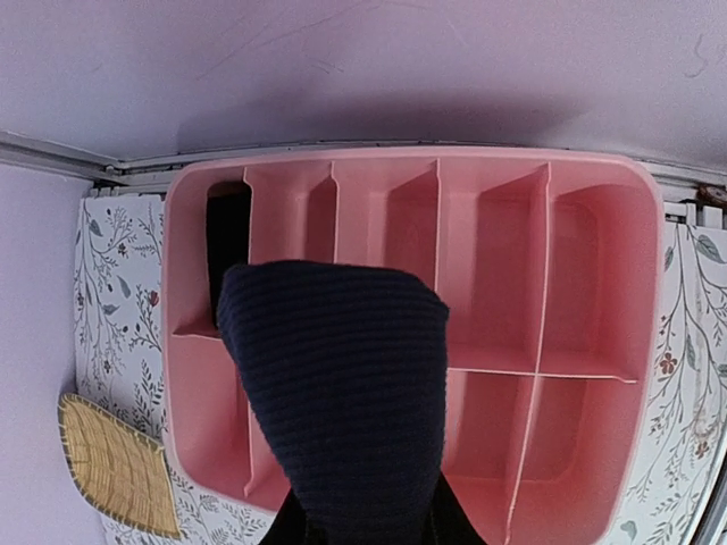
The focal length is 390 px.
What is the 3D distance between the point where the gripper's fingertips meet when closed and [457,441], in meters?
0.198

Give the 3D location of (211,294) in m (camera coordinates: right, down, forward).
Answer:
(-0.112, 0.018, 0.268)

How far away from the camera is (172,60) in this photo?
0.186 m

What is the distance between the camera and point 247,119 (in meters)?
0.295

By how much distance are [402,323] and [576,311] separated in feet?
0.736

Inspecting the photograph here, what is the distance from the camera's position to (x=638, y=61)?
0.136 m

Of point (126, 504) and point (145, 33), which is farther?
point (126, 504)

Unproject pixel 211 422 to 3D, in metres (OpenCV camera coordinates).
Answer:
(-0.119, 0.119, 0.270)

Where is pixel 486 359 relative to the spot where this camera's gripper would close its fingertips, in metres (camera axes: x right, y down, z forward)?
(0.071, 0.001, 0.126)

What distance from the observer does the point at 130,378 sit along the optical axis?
367mm

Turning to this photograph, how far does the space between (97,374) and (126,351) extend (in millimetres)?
78

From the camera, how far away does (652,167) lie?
10.33 inches

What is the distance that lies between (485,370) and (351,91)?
188mm

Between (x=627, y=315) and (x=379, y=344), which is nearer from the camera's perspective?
(x=379, y=344)

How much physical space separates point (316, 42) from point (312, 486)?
7.52 inches

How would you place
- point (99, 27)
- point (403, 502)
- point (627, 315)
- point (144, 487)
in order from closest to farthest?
point (403, 502)
point (99, 27)
point (627, 315)
point (144, 487)

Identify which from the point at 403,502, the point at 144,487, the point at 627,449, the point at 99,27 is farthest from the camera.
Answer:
the point at 144,487

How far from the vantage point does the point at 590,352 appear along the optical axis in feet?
0.769

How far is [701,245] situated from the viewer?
8.49 inches

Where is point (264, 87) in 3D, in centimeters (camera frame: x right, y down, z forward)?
(-6.7, -12.1, 23.3)

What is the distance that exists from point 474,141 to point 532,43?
156 millimetres

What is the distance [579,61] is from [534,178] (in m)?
0.072

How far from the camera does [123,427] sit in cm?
33.3

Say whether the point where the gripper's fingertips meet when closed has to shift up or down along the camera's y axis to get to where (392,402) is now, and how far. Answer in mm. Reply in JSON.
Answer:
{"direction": "up", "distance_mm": 29}

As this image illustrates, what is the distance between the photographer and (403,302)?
71mm

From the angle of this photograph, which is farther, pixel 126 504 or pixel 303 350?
pixel 126 504

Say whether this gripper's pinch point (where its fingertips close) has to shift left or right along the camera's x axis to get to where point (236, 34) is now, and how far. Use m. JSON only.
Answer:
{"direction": "left", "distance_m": 0.066}
